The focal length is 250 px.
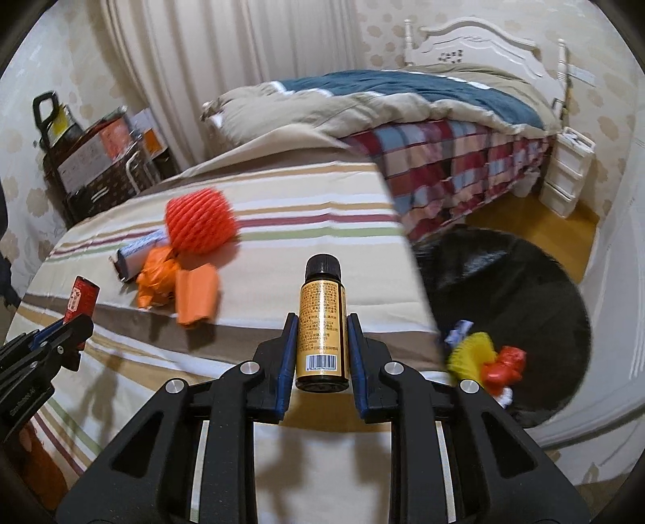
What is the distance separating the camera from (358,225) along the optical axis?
22.5 cm

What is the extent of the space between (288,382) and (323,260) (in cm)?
7.1

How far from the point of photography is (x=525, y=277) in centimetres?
27.5

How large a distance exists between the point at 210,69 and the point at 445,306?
203.9 centimetres

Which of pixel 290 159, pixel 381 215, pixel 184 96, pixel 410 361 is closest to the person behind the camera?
pixel 410 361

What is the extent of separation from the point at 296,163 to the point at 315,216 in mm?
135

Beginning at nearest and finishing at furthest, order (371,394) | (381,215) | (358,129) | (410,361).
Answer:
(371,394), (410,361), (381,215), (358,129)

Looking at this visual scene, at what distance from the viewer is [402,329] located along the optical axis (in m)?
0.15

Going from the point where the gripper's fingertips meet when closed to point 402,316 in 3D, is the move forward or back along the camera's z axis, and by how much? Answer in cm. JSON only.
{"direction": "forward", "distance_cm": 2.5}

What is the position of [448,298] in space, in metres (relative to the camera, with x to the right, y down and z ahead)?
(0.174, 0.054, 0.312)

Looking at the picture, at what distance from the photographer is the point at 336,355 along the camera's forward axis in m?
0.10

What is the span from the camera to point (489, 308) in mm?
305

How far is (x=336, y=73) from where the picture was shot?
4.742 feet

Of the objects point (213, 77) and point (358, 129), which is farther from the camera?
point (213, 77)

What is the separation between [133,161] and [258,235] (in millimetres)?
1247

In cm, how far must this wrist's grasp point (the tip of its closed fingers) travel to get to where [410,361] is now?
5.5

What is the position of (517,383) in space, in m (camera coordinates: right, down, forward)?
(0.266, 0.169, 0.229)

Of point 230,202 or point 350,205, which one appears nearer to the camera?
point 350,205

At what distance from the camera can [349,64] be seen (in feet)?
5.94

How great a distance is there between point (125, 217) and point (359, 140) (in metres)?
0.47

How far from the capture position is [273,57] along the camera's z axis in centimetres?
146.0

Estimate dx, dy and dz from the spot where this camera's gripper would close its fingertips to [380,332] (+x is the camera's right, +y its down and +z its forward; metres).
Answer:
(0.034, 0.009, 0.019)

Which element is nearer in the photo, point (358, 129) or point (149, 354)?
point (149, 354)

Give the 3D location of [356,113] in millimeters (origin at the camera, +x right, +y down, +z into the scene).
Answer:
(65, -288, 425)

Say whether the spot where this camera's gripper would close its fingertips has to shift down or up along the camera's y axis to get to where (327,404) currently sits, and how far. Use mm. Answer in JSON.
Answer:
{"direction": "down", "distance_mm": 44}

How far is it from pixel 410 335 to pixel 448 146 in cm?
62.2

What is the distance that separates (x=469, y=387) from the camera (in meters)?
0.06
